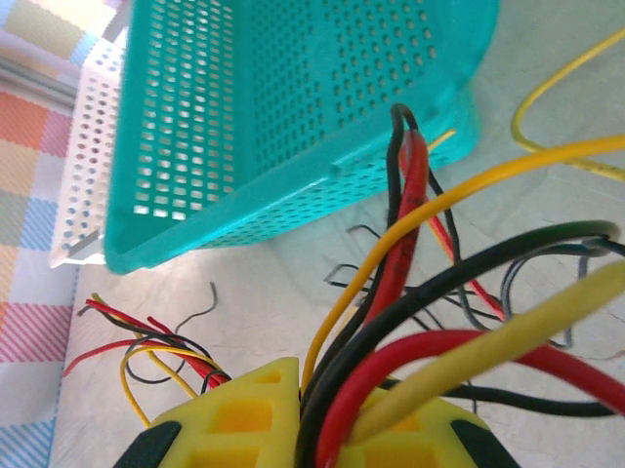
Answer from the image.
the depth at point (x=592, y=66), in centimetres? 17.7 cm
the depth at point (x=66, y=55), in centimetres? 62.6 cm
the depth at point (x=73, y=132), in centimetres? 48.1 cm
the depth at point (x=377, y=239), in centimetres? 23.8 cm
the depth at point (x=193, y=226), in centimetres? 18.6 cm
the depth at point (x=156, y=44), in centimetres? 33.2 cm
